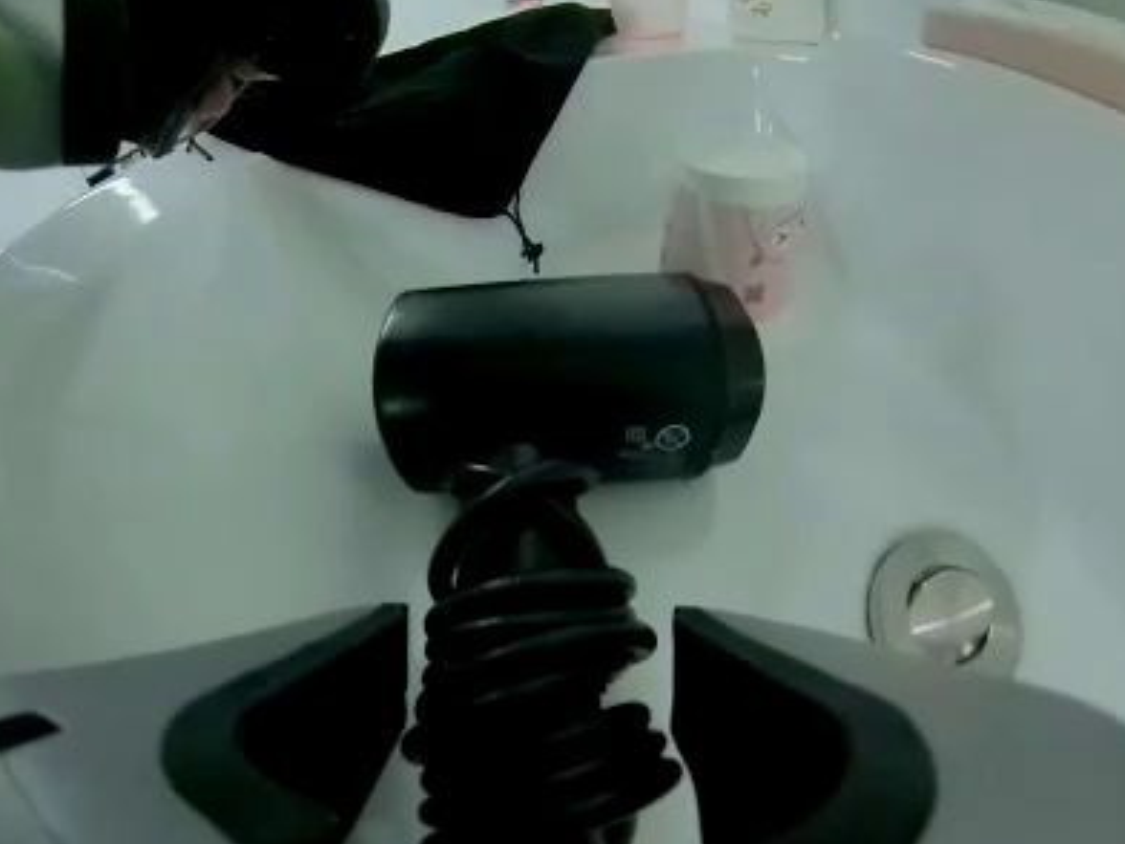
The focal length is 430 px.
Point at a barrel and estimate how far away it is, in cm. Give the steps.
Location: (569, 380)
Edges: (373, 394), (765, 367)
Size in pixels = √((765 - 373)² + (394 - 367)²) = 393 px
Actual size ≈ 12.4 cm
Distance = focal length · actual size / size in pixels = 430 · 12.4 / 393 = 13.6 cm
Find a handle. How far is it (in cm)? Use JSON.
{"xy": [523, 655], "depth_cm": 8.2}
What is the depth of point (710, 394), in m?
0.127
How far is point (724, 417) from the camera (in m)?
0.129
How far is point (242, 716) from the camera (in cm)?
5.2
